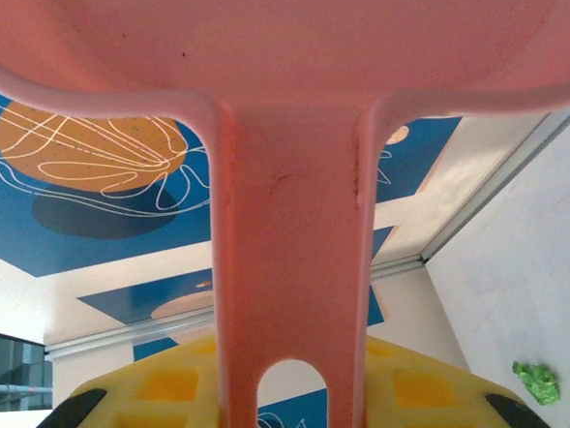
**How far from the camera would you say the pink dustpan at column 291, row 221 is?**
0.062 m

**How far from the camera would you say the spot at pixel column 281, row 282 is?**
0.063 m

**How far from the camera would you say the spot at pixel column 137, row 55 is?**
0.090 m

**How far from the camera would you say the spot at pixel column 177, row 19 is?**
0.089 m

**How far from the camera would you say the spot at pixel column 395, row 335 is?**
0.931 m

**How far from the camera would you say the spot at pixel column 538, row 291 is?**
0.580 m

